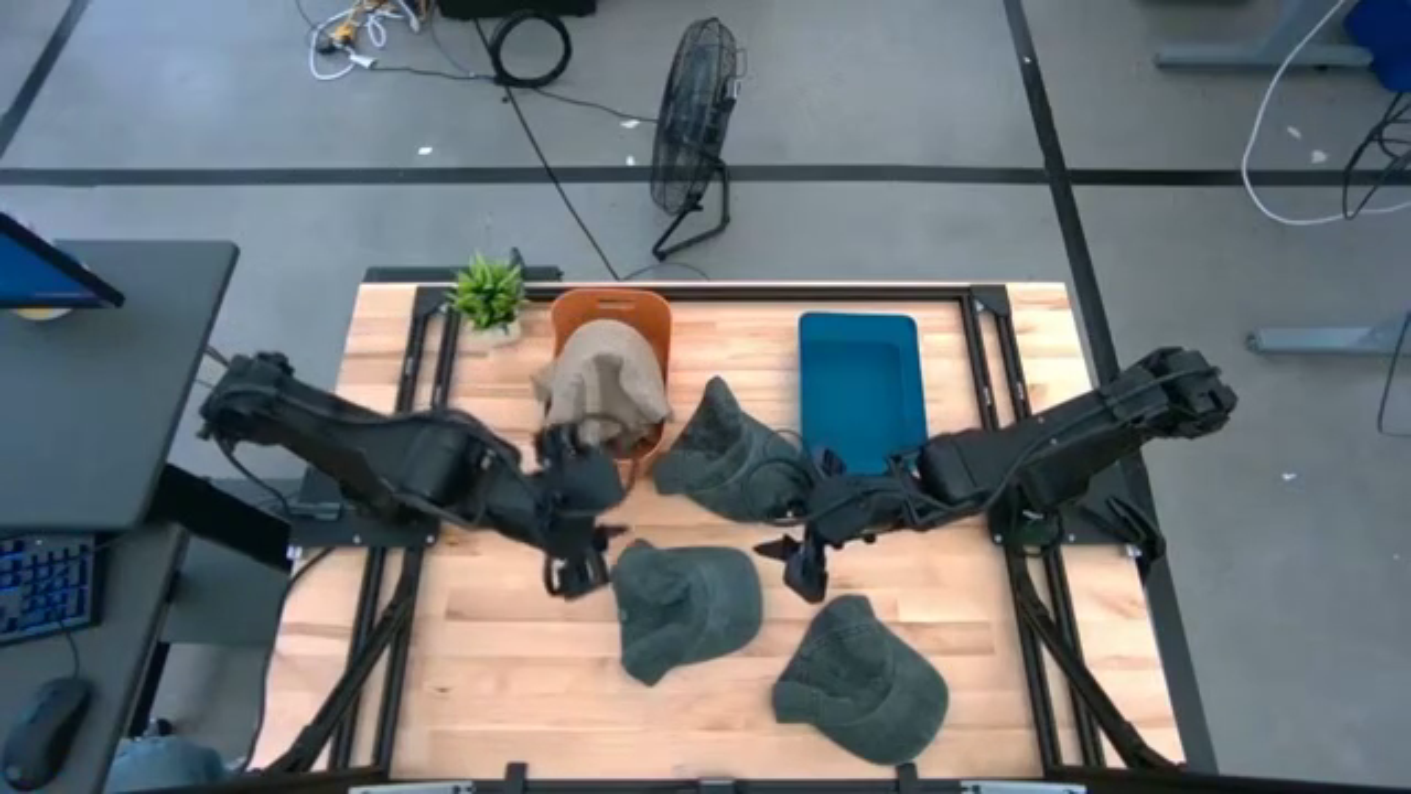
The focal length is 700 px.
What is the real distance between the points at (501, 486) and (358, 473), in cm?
36.4
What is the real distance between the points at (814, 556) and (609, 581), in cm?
21.9
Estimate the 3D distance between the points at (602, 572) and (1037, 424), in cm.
44.0
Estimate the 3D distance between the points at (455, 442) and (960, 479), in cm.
45.9
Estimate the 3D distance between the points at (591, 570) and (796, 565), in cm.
21.3
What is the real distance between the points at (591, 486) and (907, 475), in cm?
30.5
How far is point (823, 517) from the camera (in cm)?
67.4
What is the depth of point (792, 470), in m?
0.743
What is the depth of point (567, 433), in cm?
73.3
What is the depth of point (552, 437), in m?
0.739
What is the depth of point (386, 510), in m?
0.903
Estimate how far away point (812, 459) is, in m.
0.817
